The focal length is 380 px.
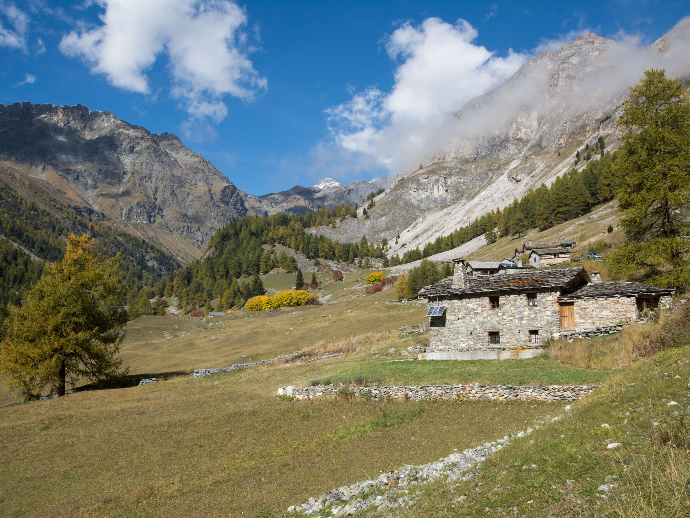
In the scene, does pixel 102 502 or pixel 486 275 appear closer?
pixel 102 502

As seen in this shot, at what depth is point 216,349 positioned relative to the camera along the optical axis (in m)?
65.0

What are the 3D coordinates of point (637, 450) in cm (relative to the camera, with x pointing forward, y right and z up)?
(687, 539, -353)

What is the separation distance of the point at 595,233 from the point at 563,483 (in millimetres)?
83861

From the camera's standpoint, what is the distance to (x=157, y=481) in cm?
1327

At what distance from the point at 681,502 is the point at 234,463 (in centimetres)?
1343

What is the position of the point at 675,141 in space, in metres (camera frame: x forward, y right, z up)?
(24.47, 21.73, 7.68)

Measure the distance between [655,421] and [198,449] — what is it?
16015 mm

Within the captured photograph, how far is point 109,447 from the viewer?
58.1 ft

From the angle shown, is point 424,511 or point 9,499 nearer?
point 424,511

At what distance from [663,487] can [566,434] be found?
3793 mm

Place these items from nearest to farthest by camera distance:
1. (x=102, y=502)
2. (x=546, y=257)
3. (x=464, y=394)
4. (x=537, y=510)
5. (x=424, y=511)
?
(x=537, y=510) → (x=424, y=511) → (x=102, y=502) → (x=464, y=394) → (x=546, y=257)

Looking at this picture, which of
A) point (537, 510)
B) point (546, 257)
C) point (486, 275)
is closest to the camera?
point (537, 510)

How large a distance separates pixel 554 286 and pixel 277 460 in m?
21.5

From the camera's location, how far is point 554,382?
1716 cm

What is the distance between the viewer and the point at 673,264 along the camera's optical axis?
82.4 ft

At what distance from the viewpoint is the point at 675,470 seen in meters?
5.42

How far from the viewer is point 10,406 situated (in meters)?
28.3

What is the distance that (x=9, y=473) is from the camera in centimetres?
1529

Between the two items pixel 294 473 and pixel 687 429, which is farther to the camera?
pixel 294 473

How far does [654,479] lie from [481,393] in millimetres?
13097

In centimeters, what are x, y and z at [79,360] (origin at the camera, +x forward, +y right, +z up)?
(3355, -2316, -889)

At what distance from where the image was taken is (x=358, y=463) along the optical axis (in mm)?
12763
